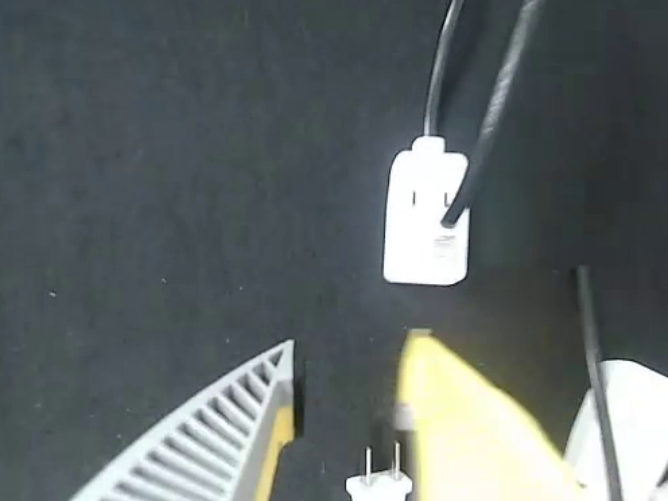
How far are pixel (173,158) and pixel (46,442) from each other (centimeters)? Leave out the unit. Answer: 12.3
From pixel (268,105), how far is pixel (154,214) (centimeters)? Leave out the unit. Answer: 6.4
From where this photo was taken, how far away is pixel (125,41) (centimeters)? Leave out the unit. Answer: 24.9
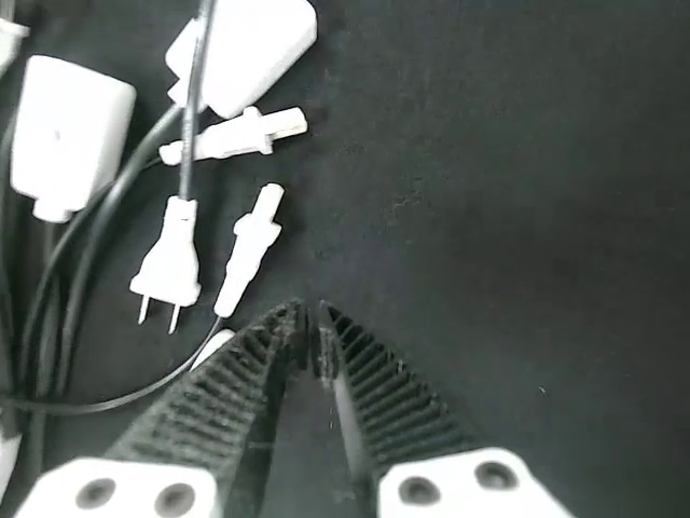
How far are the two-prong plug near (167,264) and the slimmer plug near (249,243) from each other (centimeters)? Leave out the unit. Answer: 3.1
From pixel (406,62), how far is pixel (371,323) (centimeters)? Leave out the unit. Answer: 10.2
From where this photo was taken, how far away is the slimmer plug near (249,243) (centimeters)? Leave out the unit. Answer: 17.8
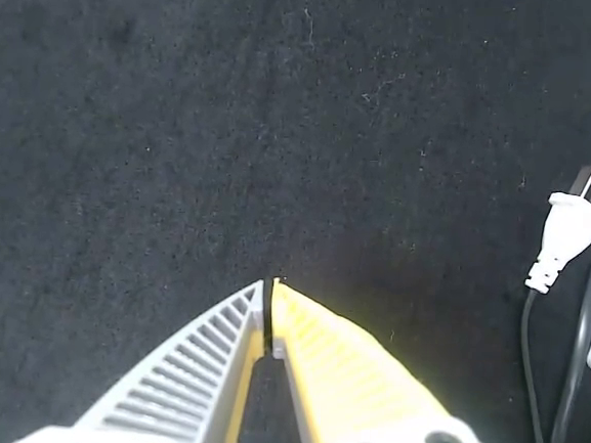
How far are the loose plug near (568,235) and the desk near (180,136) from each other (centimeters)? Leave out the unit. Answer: 15.6
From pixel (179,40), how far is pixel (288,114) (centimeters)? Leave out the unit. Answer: 5.3
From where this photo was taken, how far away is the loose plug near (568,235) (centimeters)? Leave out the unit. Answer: 18.1
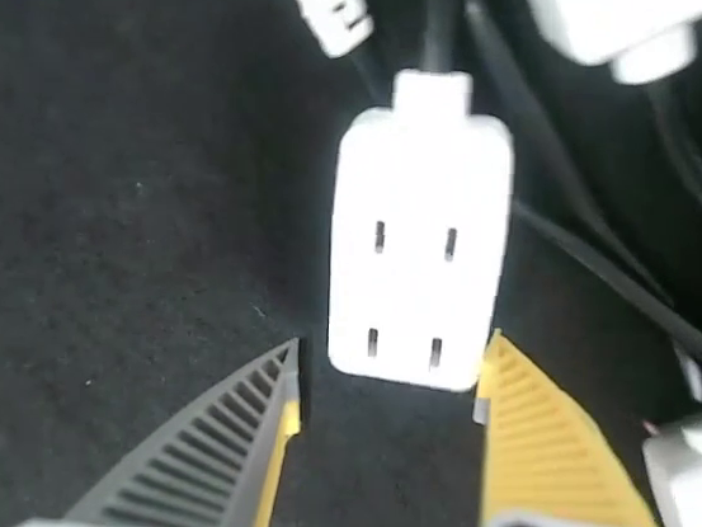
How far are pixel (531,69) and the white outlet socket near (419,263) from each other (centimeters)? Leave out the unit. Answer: 4.1
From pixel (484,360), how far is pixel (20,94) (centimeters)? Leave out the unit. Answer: 10.3
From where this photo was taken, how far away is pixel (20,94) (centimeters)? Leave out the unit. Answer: 10.7
